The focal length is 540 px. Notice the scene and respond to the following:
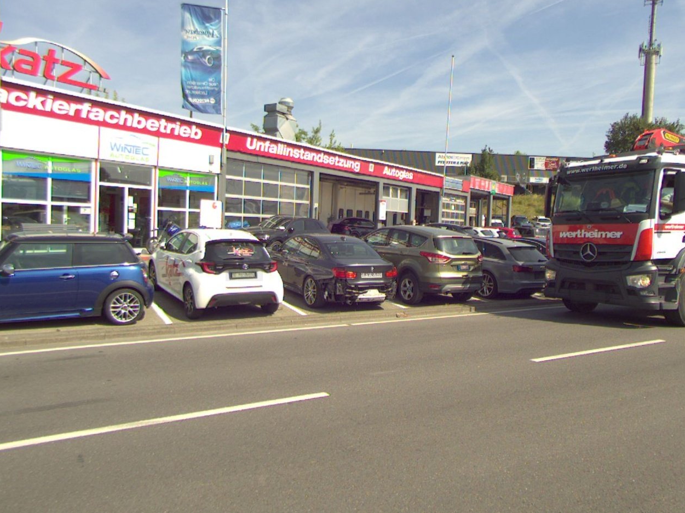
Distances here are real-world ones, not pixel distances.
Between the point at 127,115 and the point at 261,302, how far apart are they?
9.99m

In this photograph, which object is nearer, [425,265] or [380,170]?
[425,265]

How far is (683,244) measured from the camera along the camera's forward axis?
33.2 feet

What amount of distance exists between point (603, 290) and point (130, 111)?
14330 mm

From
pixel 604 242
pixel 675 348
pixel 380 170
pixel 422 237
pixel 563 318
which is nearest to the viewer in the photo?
pixel 675 348

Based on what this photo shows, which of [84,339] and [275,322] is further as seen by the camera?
[275,322]

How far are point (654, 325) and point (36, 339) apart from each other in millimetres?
9915

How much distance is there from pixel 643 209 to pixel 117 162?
14.5 metres

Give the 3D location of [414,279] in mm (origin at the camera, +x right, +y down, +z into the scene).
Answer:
(1617, 491, 12168)

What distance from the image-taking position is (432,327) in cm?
907

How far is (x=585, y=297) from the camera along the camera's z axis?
39.9 ft

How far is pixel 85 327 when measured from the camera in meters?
8.70

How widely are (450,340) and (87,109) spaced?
13123 mm

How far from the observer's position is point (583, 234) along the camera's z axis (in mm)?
11189

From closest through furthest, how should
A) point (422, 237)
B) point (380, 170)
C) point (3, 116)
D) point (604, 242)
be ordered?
point (604, 242) → point (422, 237) → point (3, 116) → point (380, 170)

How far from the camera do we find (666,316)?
10610 mm

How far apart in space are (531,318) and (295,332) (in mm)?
4671

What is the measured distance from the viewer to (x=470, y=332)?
8578 mm

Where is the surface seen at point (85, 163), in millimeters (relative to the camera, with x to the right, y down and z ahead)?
(-7663, -2678, 16038)

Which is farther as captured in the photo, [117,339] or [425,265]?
[425,265]

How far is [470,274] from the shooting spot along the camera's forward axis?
12.1 metres

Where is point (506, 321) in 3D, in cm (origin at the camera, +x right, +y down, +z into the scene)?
(302, 114, 997)

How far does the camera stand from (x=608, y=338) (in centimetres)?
827
